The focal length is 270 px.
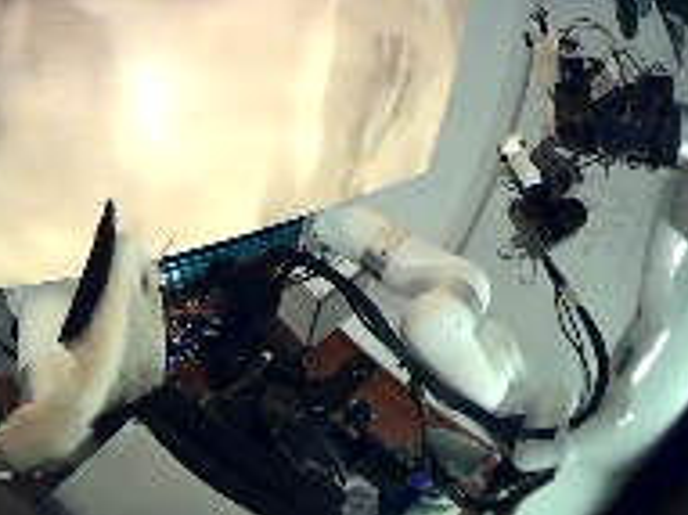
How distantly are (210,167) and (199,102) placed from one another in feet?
0.226

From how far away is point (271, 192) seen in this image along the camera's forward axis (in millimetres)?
324

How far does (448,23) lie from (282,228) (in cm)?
54.2

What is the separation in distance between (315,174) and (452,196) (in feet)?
3.179

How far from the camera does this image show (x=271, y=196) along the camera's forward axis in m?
0.328

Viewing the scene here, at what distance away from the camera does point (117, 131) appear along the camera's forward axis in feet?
0.474

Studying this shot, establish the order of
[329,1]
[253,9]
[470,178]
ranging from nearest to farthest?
1. [253,9]
2. [329,1]
3. [470,178]

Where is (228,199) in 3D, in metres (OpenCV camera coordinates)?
(-0.125, -0.058, 0.279)

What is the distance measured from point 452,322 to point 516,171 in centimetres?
18.1

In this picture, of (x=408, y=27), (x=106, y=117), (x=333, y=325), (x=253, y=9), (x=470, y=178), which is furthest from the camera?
(x=333, y=325)

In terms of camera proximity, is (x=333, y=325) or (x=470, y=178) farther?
(x=333, y=325)

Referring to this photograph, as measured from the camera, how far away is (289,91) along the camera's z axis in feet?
0.810

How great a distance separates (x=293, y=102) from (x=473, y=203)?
3.501ft

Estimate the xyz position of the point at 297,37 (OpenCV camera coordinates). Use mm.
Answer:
(-37, -214, 209)

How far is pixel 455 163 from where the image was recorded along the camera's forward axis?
110.1 cm

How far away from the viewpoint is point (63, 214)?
15.0 cm

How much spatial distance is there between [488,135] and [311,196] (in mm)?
920

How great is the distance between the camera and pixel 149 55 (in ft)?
0.408

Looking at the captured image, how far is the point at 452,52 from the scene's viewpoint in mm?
505

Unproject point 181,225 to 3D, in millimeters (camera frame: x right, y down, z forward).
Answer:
(-164, -24, 252)

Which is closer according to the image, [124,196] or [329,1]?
[124,196]

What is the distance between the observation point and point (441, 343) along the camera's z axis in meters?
0.335

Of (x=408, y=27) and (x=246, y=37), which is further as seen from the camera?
(x=408, y=27)
